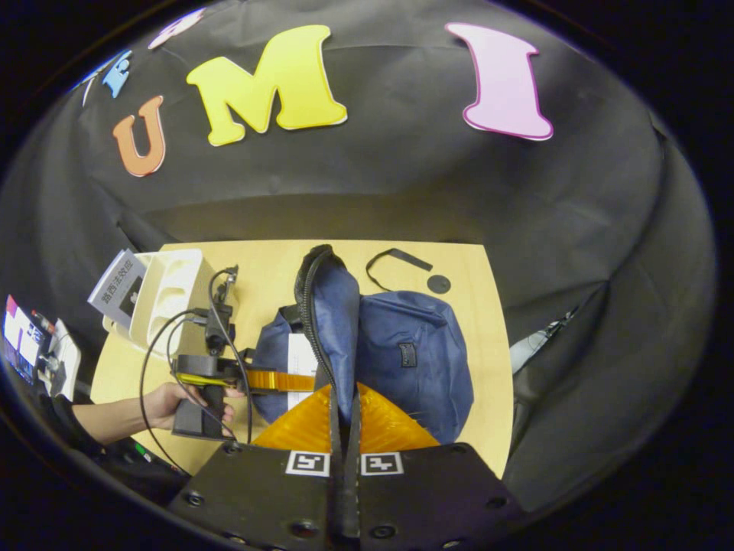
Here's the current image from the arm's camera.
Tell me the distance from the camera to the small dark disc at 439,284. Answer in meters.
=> 0.541
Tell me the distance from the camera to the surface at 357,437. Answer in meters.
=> 0.080
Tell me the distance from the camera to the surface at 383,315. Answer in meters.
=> 0.447
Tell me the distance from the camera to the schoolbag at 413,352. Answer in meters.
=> 0.407
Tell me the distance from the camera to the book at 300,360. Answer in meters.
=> 0.388
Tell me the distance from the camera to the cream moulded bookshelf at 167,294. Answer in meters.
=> 0.369
